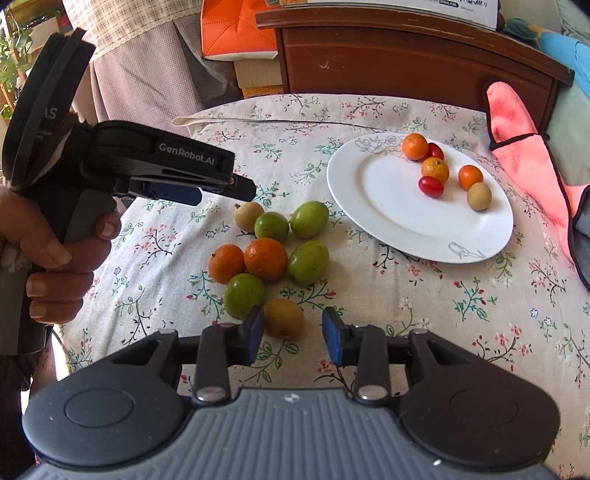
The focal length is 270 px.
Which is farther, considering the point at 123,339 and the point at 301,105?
the point at 301,105

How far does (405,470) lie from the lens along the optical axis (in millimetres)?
33

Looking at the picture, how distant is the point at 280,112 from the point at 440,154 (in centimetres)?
23.9

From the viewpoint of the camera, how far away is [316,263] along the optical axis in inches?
7.56

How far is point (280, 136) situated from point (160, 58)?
0.350m

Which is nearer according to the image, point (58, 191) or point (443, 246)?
point (58, 191)

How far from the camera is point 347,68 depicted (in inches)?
13.24

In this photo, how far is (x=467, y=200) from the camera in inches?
9.23

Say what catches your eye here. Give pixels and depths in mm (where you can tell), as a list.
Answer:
- white plate [387, 199]: 249 mm
- pink cloth [523, 147]

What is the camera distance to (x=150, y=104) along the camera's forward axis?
0.484 metres

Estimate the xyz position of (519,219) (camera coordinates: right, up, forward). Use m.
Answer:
(0.258, 0.032, 0.228)

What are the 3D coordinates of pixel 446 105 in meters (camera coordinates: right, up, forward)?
(0.225, 0.207, 0.313)

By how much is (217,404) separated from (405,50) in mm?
423

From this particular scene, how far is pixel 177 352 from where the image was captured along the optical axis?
0.081 m

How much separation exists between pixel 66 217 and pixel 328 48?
0.384 metres

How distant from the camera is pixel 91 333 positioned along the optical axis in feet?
0.643

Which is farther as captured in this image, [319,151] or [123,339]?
[319,151]

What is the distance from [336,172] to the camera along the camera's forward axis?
0.860 ft
